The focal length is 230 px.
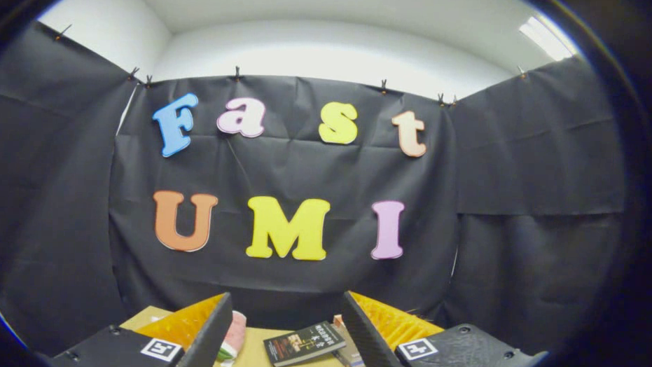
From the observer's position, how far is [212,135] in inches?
39.39

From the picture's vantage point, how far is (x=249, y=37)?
125.4cm

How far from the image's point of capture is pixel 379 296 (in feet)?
3.089

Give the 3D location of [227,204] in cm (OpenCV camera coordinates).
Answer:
(-43.9, 10.8, 94.6)

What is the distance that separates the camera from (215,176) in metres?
0.961

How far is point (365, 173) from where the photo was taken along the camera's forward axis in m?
1.080

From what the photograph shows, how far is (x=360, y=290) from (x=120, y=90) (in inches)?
73.67

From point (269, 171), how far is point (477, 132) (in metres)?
1.126

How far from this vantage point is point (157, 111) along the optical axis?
96.8 cm

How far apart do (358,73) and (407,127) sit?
500 millimetres

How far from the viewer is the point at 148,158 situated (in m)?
0.912

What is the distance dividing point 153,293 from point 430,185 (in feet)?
5.193

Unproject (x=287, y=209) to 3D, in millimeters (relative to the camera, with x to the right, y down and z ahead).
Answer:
(-169, 133, 983)

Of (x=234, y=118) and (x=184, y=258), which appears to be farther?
(x=234, y=118)

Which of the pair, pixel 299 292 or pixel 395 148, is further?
pixel 395 148

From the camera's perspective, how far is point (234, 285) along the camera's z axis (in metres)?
0.859

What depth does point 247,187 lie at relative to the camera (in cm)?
97.4

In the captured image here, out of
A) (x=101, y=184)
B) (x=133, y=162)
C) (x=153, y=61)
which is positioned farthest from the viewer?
(x=153, y=61)

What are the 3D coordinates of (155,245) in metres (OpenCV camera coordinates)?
(-0.816, 0.341, 0.825)

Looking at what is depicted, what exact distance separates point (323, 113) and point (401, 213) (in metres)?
0.693

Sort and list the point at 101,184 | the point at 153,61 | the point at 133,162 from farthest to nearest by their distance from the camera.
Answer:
the point at 153,61
the point at 133,162
the point at 101,184

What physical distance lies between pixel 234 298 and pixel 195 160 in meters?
0.788

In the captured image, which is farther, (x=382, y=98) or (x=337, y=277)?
(x=382, y=98)
